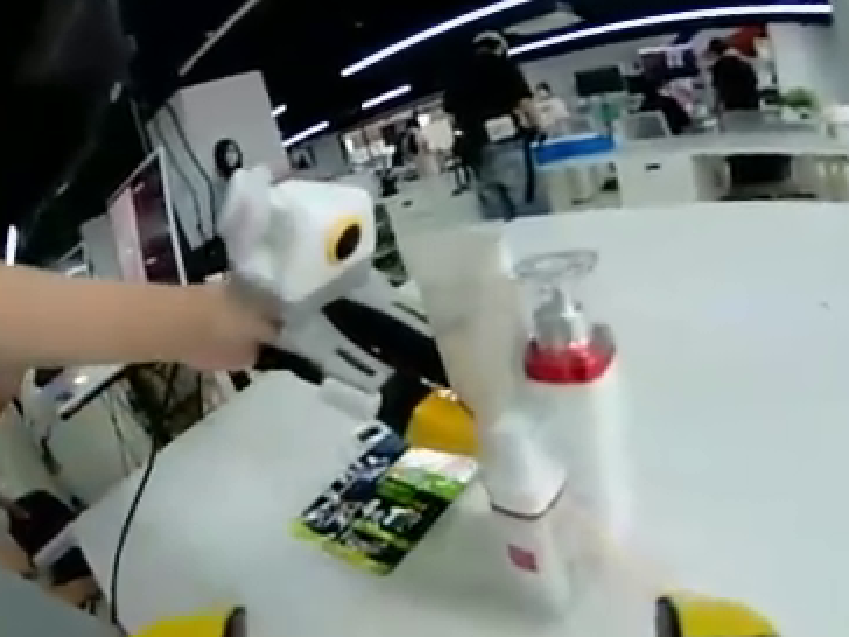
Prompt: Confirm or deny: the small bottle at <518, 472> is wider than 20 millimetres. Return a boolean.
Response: true

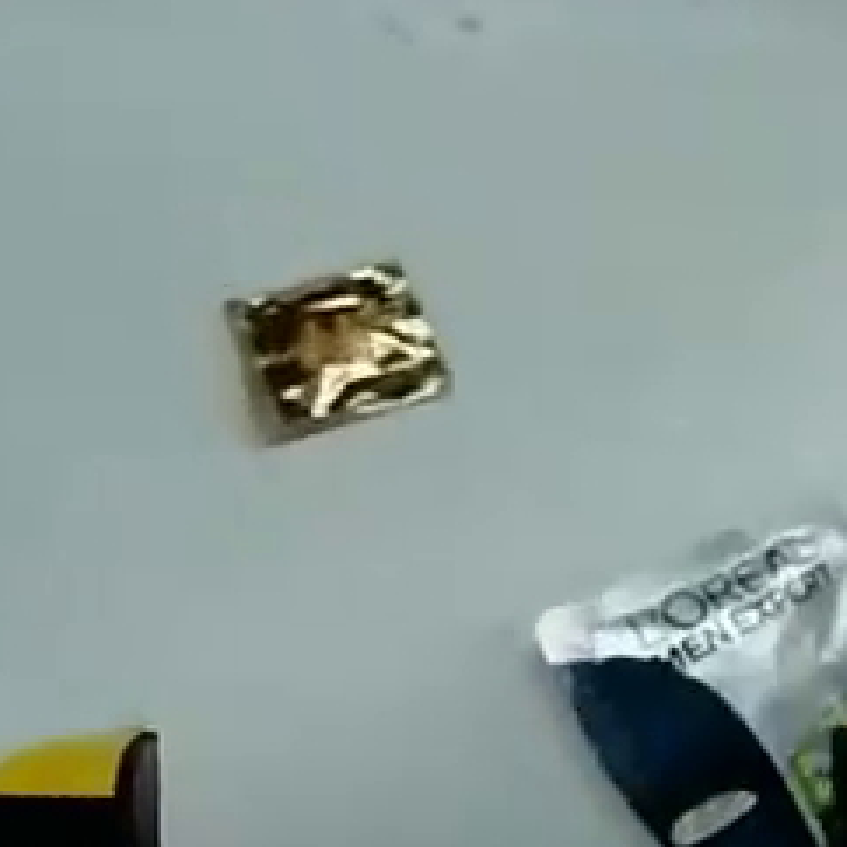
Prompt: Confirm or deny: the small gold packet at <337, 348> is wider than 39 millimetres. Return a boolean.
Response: true

